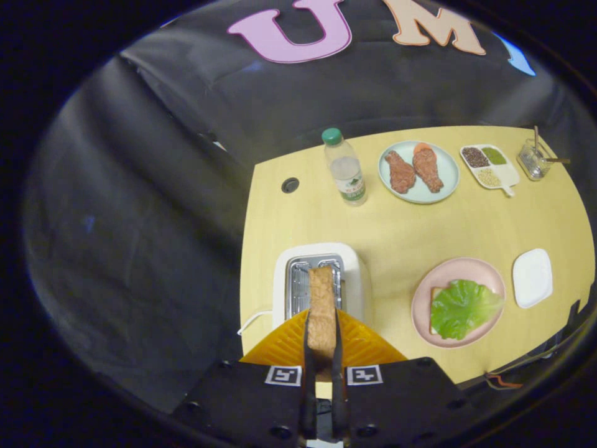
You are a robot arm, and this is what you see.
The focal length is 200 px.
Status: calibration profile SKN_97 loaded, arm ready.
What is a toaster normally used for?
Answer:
It is used to brown slices of bread with heat.
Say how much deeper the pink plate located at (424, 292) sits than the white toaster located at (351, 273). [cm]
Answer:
5.9 cm
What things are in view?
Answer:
There is a table with a toaster, a bottle, plates of food, a divided dish, a small glass jar and a white lid-like item, with large letters behind it.
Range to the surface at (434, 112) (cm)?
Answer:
51.6 cm
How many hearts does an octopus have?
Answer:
Three hearts
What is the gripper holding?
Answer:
A slice of bread
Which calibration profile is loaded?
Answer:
The loaded calibration profile is SKN_97.
